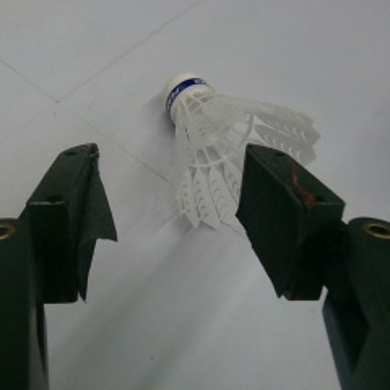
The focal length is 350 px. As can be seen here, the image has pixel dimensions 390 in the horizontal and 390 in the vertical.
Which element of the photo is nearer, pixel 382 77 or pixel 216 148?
pixel 216 148

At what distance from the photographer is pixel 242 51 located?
0.781 ft

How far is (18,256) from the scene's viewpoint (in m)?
0.065

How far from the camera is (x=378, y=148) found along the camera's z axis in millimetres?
219

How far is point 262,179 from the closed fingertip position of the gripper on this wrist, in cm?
2.8

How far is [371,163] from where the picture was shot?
0.696ft

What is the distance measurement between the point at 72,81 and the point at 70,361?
143mm

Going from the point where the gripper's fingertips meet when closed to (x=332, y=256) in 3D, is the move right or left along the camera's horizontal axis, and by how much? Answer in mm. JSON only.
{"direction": "right", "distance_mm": 39}

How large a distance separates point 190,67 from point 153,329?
0.508ft

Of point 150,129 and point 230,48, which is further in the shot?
point 230,48

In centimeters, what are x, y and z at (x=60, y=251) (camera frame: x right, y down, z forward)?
(-3.0, 1.2, 7.5)

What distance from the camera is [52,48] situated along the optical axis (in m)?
0.200

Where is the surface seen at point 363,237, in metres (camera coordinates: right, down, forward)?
(0.034, 0.009, 0.077)

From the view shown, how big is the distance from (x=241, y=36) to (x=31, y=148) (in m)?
0.162

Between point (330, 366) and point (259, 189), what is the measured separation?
94 mm

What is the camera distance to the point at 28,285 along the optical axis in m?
0.058

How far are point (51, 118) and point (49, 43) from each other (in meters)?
0.058

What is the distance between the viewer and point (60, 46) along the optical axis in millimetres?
202

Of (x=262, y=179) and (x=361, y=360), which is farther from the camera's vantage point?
(x=262, y=179)

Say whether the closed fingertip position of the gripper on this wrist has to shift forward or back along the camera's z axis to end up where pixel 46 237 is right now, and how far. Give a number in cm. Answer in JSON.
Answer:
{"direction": "back", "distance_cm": 3.4}

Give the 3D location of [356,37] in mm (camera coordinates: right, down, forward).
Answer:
(118, -115, 274)

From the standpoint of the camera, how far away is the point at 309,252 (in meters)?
0.084

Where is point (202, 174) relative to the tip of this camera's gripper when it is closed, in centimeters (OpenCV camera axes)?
(1.1, -0.6, 7.1)

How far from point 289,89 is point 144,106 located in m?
0.095

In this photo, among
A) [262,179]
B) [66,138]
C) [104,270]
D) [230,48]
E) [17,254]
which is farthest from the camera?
[230,48]

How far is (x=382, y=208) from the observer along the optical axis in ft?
0.647

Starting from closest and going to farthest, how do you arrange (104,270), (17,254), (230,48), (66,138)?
(17,254) < (104,270) < (66,138) < (230,48)
